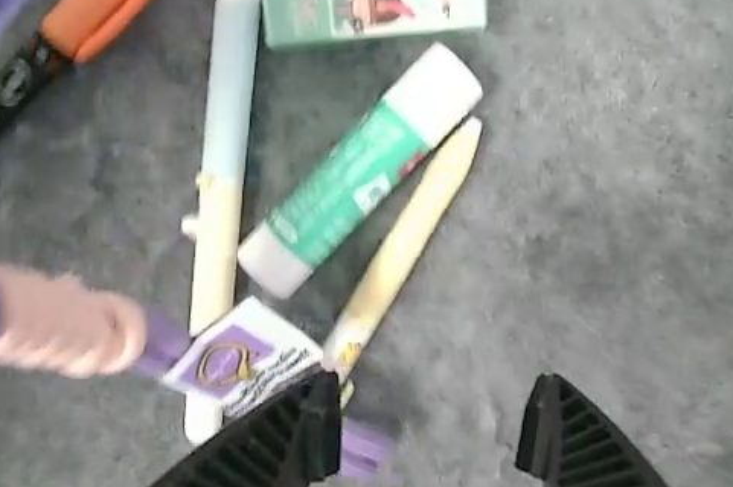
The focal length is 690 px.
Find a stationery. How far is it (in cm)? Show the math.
Pixel: (355, 184)
Edge pixels: (253, 278), (465, 66)
Apparent size = sqrt((465 - 253)^2 + (278 - 66)^2) = 300 px
True size ≈ 8.3 cm
Depth = focal length * true size / apparent size = 690 * 8.3 / 300 = 19.1 cm
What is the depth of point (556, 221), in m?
0.209
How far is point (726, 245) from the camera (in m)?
0.211
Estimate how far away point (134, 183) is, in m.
0.205
